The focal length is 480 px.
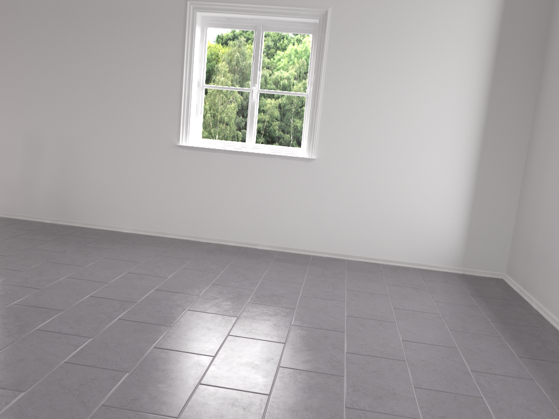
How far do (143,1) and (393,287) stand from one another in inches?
125

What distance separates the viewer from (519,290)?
3.73 meters

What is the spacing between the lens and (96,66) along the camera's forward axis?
170 inches

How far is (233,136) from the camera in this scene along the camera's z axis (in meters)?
4.46

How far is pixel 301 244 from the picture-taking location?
431 centimetres

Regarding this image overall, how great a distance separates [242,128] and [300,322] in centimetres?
222

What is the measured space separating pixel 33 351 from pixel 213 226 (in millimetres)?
2338

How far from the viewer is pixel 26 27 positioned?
436 cm

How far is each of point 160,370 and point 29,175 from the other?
3245 mm

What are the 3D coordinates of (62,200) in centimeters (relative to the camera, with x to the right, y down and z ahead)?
(-205, -8, 457)

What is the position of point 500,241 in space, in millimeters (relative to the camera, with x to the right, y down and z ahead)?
(1858, 268, 4064)

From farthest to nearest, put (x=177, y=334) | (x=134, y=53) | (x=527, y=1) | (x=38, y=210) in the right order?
(x=38, y=210), (x=134, y=53), (x=527, y=1), (x=177, y=334)

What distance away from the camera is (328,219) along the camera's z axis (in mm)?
4240

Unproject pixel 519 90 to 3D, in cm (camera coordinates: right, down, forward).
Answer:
(192, -95, 387)

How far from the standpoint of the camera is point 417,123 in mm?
4017

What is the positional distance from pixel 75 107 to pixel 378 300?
3.17 metres

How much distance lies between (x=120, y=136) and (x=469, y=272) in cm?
331

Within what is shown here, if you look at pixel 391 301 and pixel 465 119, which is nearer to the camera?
pixel 391 301

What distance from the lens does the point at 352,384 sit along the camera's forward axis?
2129 millimetres

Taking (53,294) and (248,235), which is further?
(248,235)

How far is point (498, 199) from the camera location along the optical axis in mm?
4017

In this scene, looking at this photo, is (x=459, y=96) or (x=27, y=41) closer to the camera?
(x=459, y=96)

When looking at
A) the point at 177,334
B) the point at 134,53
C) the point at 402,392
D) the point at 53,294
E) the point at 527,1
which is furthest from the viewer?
the point at 134,53
